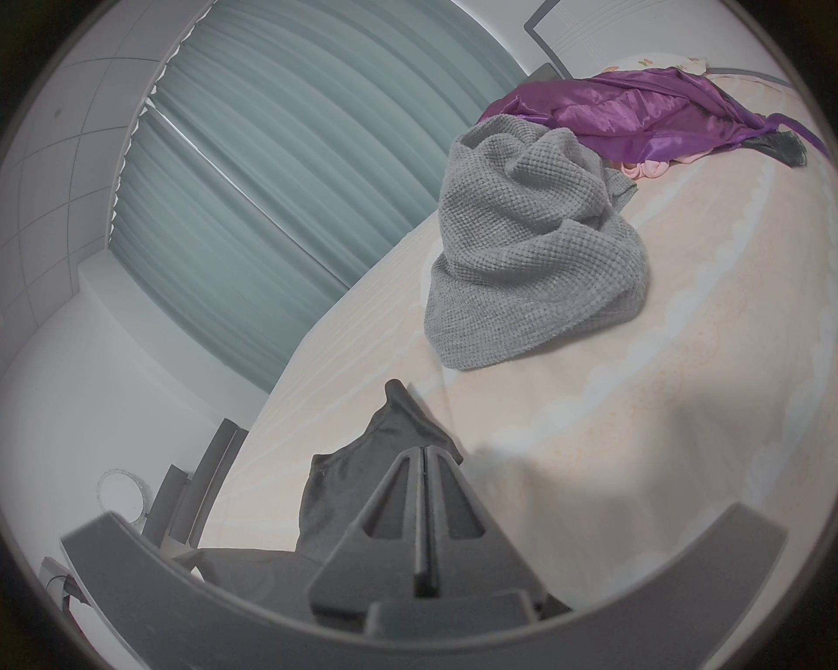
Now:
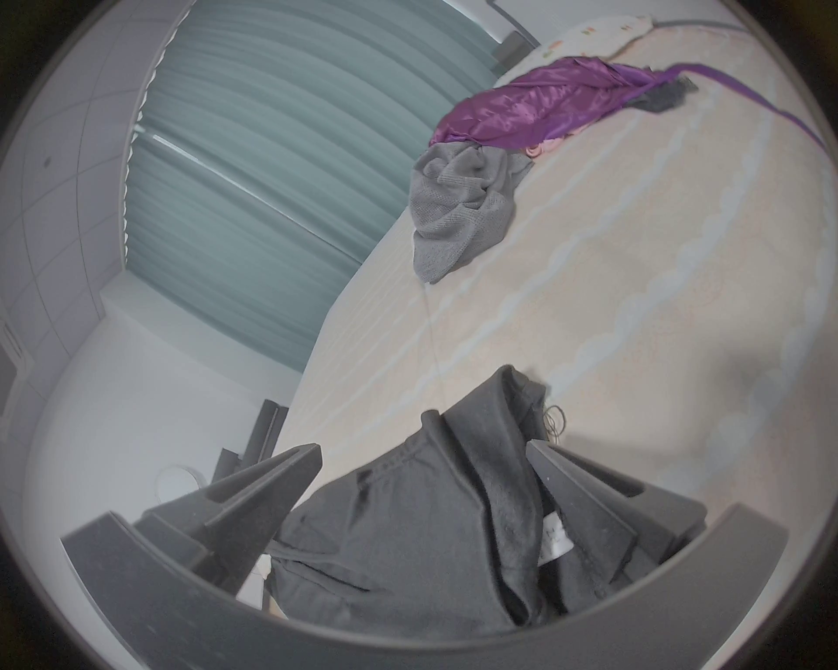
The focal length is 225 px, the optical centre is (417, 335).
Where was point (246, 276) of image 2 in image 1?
[224, 282]
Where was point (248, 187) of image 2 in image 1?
[242, 186]
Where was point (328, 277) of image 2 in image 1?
[311, 299]
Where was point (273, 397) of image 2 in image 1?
[233, 417]
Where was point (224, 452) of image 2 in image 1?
[172, 468]
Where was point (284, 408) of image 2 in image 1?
[244, 432]
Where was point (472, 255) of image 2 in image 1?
[571, 339]
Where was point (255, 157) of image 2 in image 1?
[256, 154]
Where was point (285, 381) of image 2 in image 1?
[250, 400]
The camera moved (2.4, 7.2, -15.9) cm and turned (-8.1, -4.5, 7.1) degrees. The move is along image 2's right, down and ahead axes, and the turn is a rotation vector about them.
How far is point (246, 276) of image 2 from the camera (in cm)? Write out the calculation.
In image 1: (224, 282)
Lens distortion: too large to triangulate
Estimated depth: about 159.0 cm
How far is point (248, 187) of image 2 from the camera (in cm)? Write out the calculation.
In image 1: (242, 186)
Lens distortion: too large to triangulate
Estimated depth: about 113.8 cm
